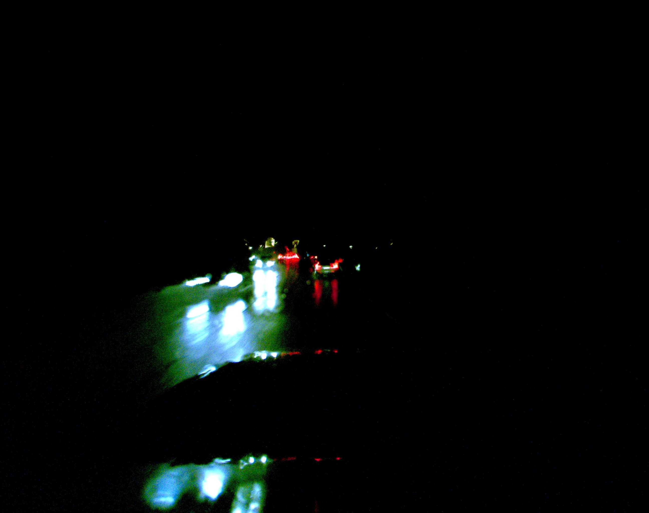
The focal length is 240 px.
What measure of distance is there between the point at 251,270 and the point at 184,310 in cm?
520

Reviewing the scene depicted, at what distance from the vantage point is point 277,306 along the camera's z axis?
7.71 m

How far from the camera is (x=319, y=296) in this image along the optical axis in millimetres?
18001

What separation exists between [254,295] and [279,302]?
183 centimetres

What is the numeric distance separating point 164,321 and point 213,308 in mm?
4673

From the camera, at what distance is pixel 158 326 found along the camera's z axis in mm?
5728

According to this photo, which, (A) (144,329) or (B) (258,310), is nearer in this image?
(A) (144,329)

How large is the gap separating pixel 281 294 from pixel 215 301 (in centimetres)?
305

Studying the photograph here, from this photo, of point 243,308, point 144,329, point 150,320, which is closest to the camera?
point 144,329

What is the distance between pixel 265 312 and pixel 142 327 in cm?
281

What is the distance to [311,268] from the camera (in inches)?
712

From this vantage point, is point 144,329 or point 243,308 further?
point 243,308

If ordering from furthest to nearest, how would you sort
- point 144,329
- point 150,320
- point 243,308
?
point 243,308
point 150,320
point 144,329

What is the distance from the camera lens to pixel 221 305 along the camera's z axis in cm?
1075

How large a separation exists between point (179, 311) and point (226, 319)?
6.45 ft

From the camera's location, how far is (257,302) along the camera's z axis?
8.51 m

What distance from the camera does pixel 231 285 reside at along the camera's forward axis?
10.9 m

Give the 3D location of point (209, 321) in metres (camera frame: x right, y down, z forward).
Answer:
(-2.97, 1.63, 6.03)

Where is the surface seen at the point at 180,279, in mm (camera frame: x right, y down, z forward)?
(-10133, 1667, 16564)

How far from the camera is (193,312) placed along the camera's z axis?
274 inches

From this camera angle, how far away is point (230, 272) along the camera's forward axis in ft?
36.5

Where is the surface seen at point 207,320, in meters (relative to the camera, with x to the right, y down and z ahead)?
(-3.06, 1.64, 6.15)
